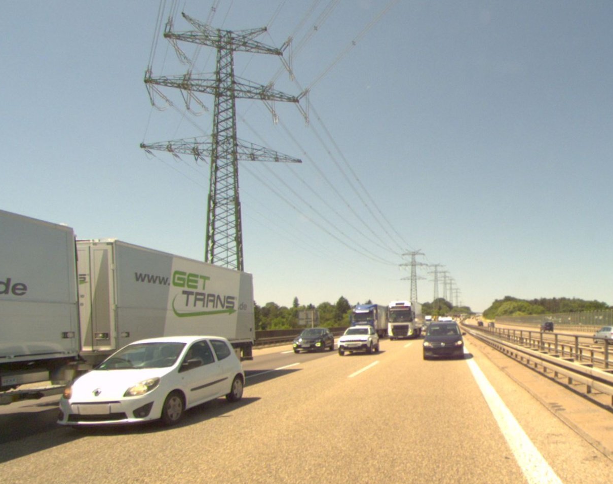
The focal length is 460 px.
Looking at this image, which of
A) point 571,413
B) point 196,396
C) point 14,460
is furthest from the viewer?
point 196,396

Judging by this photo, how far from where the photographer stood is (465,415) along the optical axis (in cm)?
752

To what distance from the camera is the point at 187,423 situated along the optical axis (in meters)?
8.54

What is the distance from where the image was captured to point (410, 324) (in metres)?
43.8

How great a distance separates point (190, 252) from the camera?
13789 millimetres

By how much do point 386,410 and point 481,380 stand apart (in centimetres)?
483

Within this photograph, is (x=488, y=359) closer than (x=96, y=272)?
No

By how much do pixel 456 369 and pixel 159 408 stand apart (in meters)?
10.8

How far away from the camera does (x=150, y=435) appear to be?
27.1ft

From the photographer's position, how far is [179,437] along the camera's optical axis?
779 centimetres

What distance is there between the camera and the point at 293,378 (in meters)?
15.6

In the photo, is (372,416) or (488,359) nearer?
(372,416)

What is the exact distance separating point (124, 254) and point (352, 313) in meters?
39.6

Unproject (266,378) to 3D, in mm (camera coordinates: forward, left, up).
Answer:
(16039, 1269, -4578)

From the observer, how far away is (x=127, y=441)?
7.88m

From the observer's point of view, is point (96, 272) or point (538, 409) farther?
point (96, 272)

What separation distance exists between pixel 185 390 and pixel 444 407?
185 inches

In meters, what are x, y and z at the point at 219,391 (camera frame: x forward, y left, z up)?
(9.69, 1.65, -2.97)

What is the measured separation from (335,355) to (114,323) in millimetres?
16273

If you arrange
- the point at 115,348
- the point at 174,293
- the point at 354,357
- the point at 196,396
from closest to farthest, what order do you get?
1. the point at 196,396
2. the point at 115,348
3. the point at 174,293
4. the point at 354,357

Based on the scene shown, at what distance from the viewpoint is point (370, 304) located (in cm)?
5083

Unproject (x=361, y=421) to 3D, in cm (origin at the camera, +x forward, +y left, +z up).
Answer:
(769, -92, -307)

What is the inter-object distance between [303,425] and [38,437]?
14.4 feet
